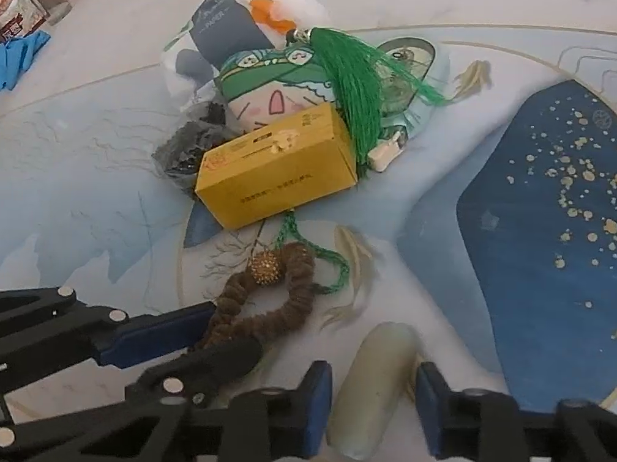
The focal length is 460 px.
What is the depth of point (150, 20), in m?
0.395
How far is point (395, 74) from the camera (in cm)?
21.4
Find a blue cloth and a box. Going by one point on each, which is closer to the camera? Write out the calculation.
Blue cloth: at (13, 54), depth ~ 44.4 cm
Box: at (299, 159), depth ~ 19.6 cm
Depths: 19.6 < 44.4
Answer: box
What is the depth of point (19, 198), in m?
0.304
